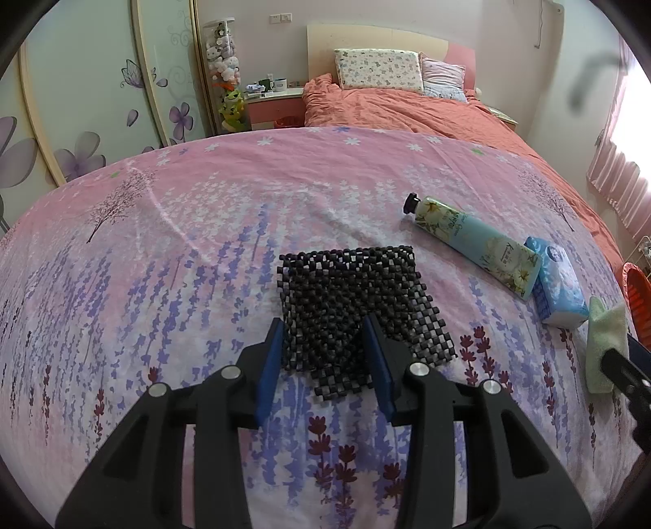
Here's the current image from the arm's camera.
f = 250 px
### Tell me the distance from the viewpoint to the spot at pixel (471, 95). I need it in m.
1.536 m

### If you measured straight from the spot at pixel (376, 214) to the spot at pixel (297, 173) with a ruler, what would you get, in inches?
3.6 in

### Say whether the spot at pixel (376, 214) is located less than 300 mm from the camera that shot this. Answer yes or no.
yes

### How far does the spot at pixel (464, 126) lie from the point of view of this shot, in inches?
43.9 in

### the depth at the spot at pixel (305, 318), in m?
0.127 m

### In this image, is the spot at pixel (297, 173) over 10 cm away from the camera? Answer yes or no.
yes

